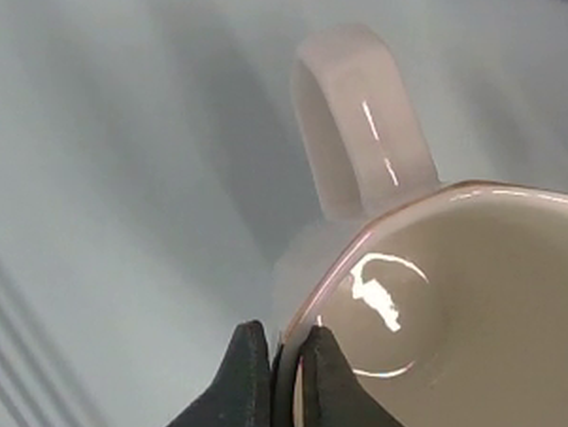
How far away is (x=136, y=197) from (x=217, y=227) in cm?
3.1

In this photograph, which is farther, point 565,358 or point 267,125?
point 267,125

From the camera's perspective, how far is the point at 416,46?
260mm

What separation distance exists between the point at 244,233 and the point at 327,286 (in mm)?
143

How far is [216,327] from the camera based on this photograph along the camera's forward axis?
0.271 m

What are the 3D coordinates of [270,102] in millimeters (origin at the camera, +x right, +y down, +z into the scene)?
(-5, -38, 262)

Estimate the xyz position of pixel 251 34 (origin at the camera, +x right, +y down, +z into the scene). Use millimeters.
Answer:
(-11, -61, 259)

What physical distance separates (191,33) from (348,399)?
0.184 m

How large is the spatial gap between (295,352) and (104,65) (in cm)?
16.6

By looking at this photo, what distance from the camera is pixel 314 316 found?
126mm

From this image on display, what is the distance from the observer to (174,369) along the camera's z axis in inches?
10.74

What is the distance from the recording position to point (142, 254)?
267mm

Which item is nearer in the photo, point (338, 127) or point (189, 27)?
point (338, 127)

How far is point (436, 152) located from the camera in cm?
26.5

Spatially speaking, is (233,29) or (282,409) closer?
(282,409)

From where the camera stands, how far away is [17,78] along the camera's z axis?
259 mm

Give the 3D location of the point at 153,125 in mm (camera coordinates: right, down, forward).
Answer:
(-45, -30, 262)

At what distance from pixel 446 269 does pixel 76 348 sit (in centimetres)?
15.0

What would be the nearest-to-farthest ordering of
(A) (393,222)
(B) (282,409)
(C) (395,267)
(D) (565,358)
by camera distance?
(B) (282,409) → (A) (393,222) → (D) (565,358) → (C) (395,267)

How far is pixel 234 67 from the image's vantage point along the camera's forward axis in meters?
0.260

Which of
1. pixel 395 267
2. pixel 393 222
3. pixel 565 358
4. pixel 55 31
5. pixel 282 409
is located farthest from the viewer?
pixel 55 31

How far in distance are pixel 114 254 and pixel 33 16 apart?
86 mm

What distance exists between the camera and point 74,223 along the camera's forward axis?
10.45 inches
